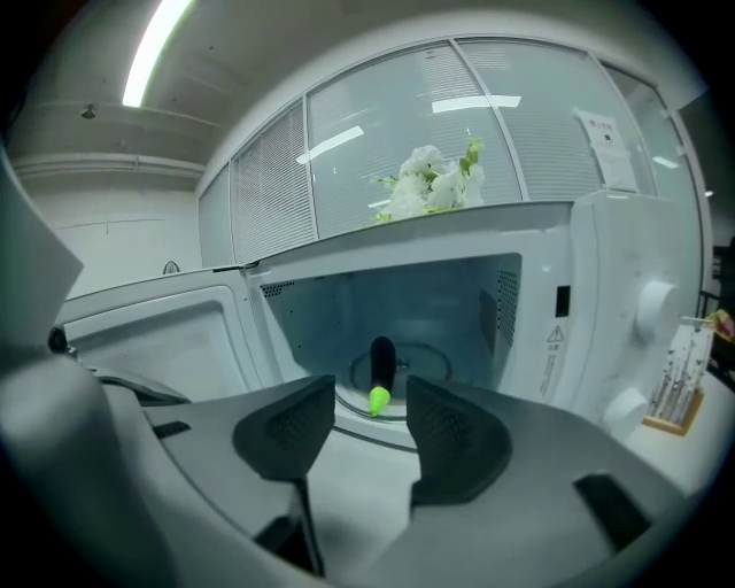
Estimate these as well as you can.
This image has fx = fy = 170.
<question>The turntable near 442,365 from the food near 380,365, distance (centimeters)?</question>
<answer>10.9 centimeters or so.</answer>
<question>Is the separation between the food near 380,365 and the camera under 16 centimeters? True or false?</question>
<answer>False</answer>
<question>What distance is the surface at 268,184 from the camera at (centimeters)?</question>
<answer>The depth is 110.3 centimeters.</answer>
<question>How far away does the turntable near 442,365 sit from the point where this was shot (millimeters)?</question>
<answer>The turntable near 442,365 sits about 265 millimeters away.</answer>
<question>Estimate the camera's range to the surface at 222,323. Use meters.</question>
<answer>Close to 0.179 meters.</answer>
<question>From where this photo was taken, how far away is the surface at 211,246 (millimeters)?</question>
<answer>I'd estimate 1670 millimeters.</answer>
